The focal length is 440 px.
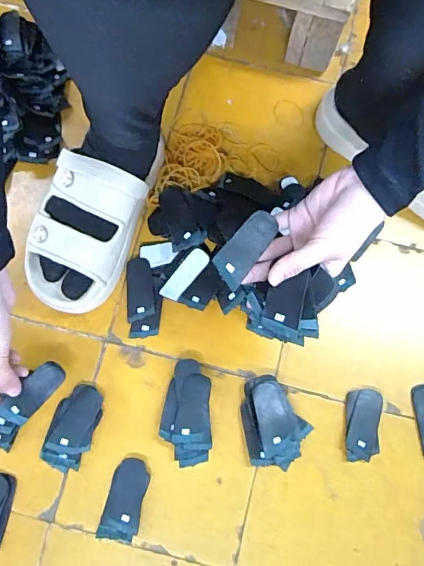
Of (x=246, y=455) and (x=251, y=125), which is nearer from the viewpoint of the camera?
(x=246, y=455)

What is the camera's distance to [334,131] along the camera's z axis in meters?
0.545

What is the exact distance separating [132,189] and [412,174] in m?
0.267

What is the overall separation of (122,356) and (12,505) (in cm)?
19.3

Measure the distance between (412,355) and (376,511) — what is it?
0.174 meters

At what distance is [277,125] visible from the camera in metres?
0.570

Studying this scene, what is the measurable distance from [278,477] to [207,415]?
0.103 m

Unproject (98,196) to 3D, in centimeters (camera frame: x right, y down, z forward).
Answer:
(-11.8, -9.0, 45.6)

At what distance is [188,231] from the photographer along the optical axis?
51.1 cm

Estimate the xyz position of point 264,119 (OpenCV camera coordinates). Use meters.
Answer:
(0.069, -0.213, 0.570)

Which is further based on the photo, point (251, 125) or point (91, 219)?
point (251, 125)

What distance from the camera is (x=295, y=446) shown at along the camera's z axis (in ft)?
1.562

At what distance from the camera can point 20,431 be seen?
47.8 cm

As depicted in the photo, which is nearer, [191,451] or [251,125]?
[191,451]

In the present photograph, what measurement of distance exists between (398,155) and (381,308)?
0.232 metres

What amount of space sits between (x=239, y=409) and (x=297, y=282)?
7.36 inches

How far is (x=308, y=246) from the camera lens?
367 millimetres

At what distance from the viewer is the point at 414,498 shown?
1.532ft

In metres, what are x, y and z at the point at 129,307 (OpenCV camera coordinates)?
(-0.096, 0.029, 0.511)

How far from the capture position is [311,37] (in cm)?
53.0

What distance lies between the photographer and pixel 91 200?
45.8 centimetres
